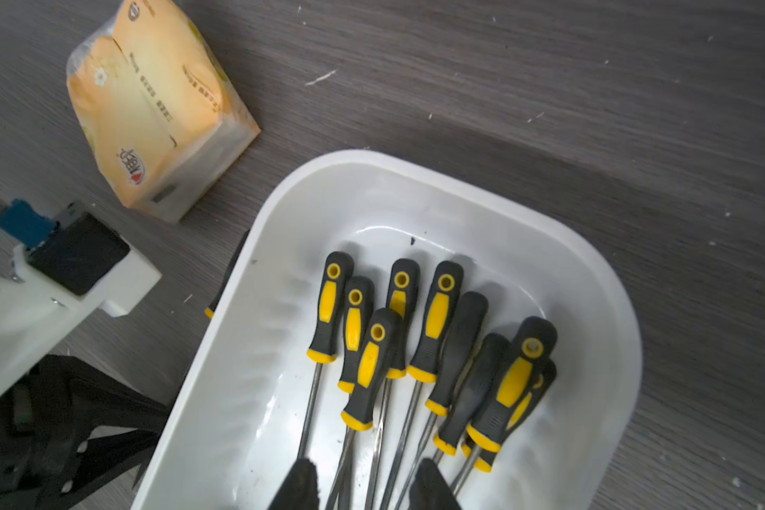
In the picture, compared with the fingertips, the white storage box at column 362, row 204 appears higher.
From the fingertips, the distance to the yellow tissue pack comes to 23.7 centimetres.
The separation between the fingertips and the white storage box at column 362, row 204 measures 13.0 centimetres.
